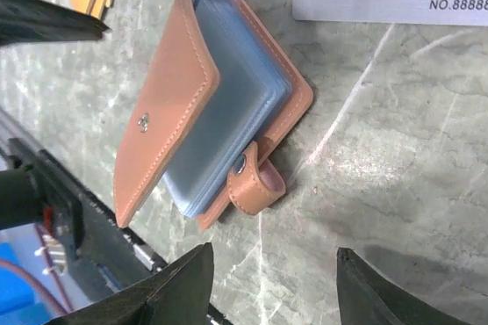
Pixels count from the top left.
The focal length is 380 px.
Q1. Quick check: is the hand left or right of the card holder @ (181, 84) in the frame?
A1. right

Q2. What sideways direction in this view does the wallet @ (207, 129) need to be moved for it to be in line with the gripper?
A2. right

